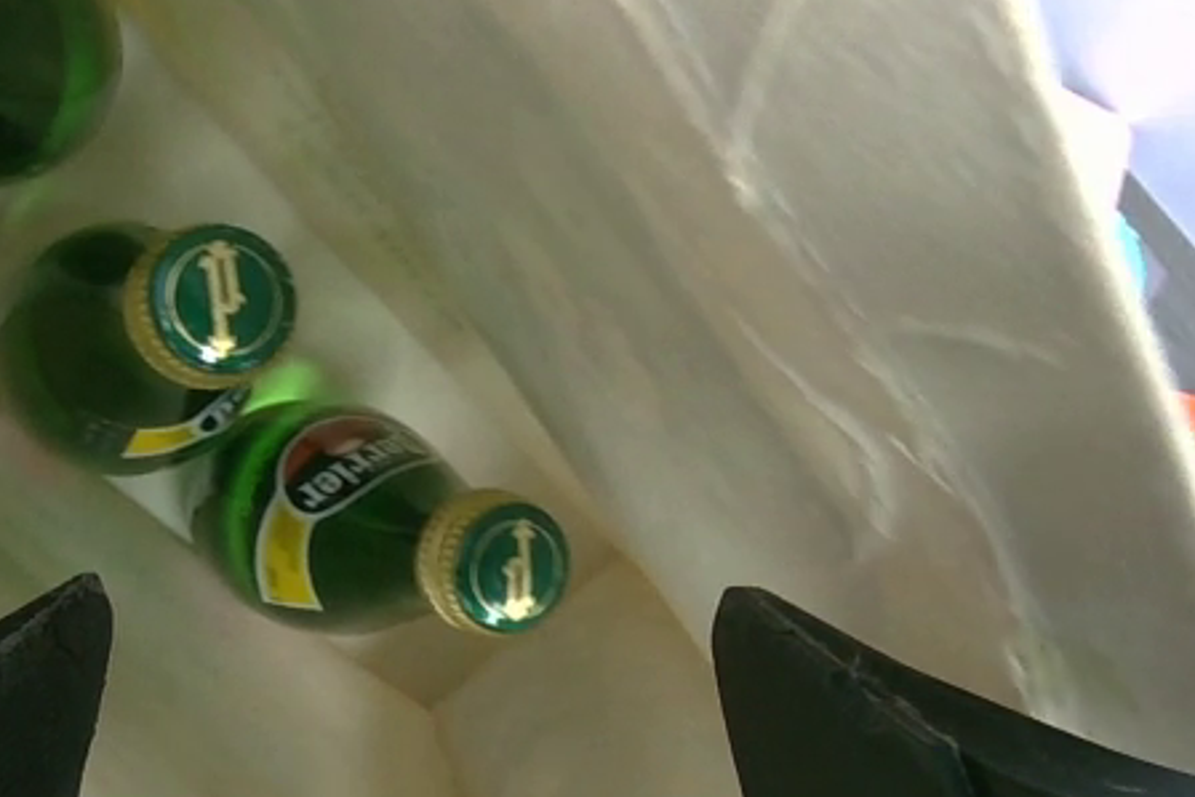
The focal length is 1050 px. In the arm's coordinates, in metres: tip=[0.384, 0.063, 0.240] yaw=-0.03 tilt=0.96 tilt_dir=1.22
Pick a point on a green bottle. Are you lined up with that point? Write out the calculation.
Green bottle: pixel (137, 334)
Going straight down, the gripper lands at: (172, 544)
Error right in the picture ≈ -0.033 m
Error up in the picture ≈ 0.042 m
Picture right, in the arm's axes = (cos(yaw), sin(yaw)) = (cos(-0.03), sin(-0.03)) = (1.000, -0.030)
Picture up, in the arm's axes = (-sin(yaw), cos(yaw)) = (0.030, 1.000)
Move = error right × picture right + error up × picture up = -0.033 × (1.000, -0.030) + 0.042 × (0.030, 1.000) = (-0.032, 0.043) m
New position = tip + move = (0.384, 0.063) + (-0.032, 0.043) = (0.352, 0.106) m
Distance to move = √((-0.032)² + 0.043²) = 0.054 m
Lined up (within 0.02 m)? 0.054 ≥ 0.02, so no
